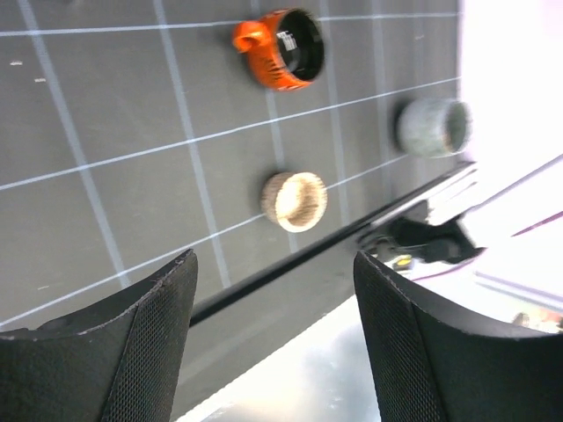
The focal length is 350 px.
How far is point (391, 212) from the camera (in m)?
0.594
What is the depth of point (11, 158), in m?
0.271
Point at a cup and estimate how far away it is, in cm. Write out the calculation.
Location: (290, 35)
Edges: (249, 63), (321, 37)
Size in the image = √((321 − 249)² + (63 − 37)²) = 77 px
Real size ≈ 8.4 cm
Depth = focal length × real size / size in the image = 350 × 8.4 / 77 = 38.2 cm
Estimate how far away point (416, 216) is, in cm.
63.9
